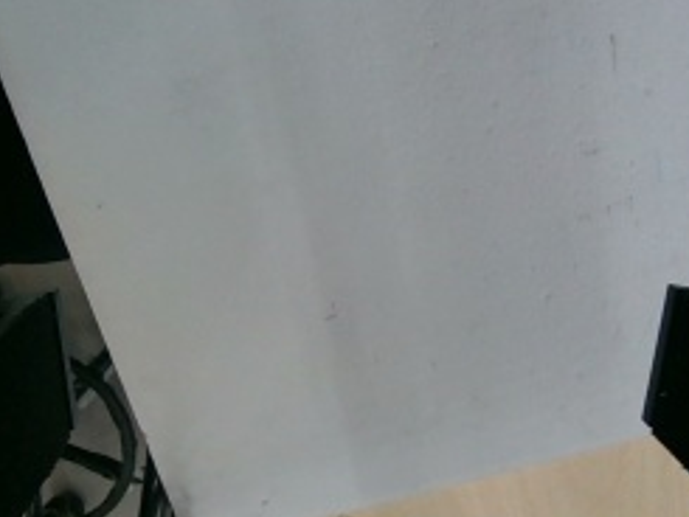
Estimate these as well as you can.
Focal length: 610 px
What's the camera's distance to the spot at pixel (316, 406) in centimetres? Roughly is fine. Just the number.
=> 28
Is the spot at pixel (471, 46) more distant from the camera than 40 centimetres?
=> no
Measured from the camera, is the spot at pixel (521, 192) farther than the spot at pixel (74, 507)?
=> no
